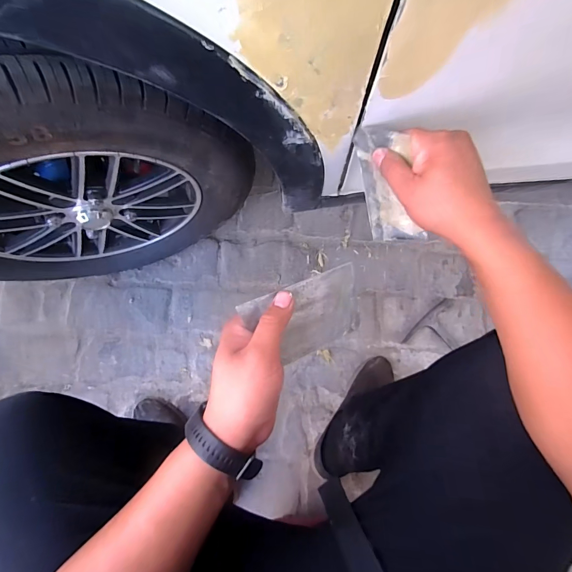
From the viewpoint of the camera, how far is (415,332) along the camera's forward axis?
84.0 centimetres

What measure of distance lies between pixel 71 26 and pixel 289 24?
14.0 cm

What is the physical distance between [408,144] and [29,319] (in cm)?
89.2

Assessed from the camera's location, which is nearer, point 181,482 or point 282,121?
point 181,482

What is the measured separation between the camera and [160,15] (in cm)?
22.3

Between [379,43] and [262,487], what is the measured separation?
2.653ft

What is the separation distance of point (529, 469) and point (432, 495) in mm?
107

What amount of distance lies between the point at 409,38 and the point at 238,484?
81.5cm

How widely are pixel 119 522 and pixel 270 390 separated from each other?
16.4 cm

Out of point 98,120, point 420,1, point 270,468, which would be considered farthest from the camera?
point 270,468

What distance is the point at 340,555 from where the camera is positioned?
14.53 inches

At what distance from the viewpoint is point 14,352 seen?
0.813m

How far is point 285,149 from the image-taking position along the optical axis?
391 mm

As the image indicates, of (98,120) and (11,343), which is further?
(11,343)

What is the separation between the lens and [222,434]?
0.287 metres

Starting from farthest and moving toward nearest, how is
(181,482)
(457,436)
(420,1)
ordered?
(457,436)
(181,482)
(420,1)

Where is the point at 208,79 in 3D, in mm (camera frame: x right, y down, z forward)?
(-61, -162, 278)

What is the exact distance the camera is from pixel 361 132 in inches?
15.32

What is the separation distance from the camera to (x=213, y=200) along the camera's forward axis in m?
0.640

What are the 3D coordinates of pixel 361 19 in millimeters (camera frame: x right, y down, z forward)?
(54, -190, 252)

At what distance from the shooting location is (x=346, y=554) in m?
0.366

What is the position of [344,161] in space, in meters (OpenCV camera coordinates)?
(0.076, -0.162, 0.459)

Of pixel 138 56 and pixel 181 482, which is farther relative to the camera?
pixel 181 482
